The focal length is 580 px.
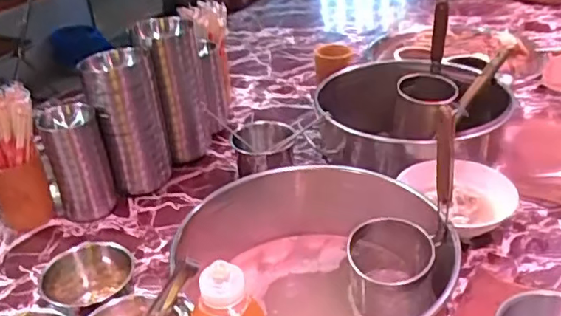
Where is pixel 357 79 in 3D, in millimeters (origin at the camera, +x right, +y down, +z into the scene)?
(153, -156, 1158)

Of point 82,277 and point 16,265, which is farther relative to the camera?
point 16,265

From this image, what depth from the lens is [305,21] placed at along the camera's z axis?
1800mm

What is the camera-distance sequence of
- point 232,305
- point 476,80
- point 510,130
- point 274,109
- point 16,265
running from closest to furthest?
point 232,305 → point 16,265 → point 510,130 → point 476,80 → point 274,109

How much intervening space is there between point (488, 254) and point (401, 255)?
12.4 cm

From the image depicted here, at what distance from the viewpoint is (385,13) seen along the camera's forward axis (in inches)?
77.01

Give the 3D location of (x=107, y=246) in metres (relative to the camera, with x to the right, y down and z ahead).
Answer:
(-0.235, 0.120, 0.792)

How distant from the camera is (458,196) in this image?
2.927 feet

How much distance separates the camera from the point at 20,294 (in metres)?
0.835

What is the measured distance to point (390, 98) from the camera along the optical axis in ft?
3.791

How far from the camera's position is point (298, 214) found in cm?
92.4

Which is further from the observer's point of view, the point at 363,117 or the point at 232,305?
the point at 363,117

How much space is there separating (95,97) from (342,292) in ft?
1.616

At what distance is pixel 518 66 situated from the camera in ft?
4.685

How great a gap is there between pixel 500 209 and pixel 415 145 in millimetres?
165

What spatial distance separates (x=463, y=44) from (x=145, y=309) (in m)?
1.144

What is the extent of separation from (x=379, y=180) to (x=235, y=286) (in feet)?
1.209

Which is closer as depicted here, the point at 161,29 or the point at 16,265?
the point at 16,265

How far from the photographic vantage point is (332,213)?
0.905 metres

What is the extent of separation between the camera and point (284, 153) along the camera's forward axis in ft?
3.356

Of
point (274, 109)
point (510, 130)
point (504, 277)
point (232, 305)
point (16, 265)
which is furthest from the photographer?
point (274, 109)

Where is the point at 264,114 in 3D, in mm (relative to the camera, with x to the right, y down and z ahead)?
(-35, -97, 1293)

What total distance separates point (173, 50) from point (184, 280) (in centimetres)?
49.4
